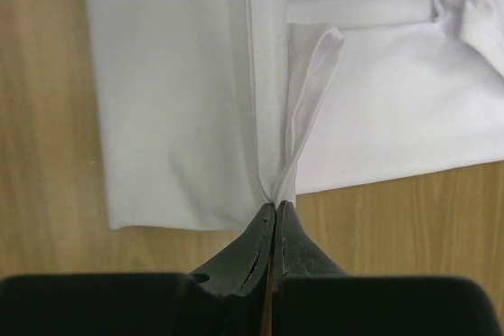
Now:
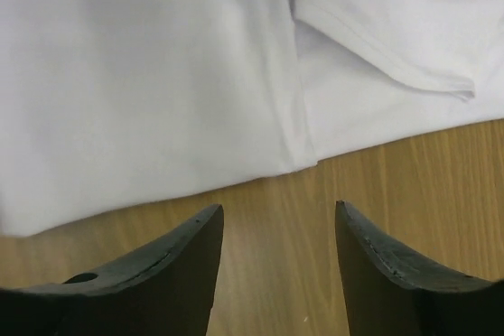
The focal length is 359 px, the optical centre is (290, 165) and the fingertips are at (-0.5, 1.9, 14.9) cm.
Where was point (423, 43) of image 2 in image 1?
out of view
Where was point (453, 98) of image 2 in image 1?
out of view
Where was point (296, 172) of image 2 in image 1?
[426, 175]
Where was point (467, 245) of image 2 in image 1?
out of view
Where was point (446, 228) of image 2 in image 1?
out of view
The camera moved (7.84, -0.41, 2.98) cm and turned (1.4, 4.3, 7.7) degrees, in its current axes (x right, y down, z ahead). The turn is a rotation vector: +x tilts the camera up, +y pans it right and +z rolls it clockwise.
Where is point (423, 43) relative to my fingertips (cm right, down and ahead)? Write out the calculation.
In image 1: out of view, so can't triangulate
Estimated depth ≈ 26.4 cm
Right of the camera = (x - centre x) × depth / focal length = (423 - 290) × 26.4 / 359 = 9.8 cm
Down from the camera = (y - centre y) × depth / focal length = (43 - 165) × 26.4 / 359 = -9.0 cm
From the fingertips = (right, down, depth) - fingertips = (9.8, -9.0, 26.4) - (-0.5, 1.9, 14.9) = (10.3, -10.9, 11.5) cm
Would the fingertips close on that exact spot? no
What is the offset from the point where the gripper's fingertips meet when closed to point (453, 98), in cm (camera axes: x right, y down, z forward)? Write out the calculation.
In image 1: out of view, so can't triangulate
Estimated depth ≈ 27.7 cm
Right of the camera = (x - centre x) × depth / focal length = (453 - 290) × 27.7 / 359 = 12.6 cm
Down from the camera = (y - centre y) × depth / focal length = (98 - 165) × 27.7 / 359 = -5.2 cm
From the fingertips = (right, down, depth) - fingertips = (12.6, -5.2, 27.7) - (-0.5, 1.9, 14.9) = (13.1, -7.1, 12.8) cm
Would the fingertips close on that exact spot? no
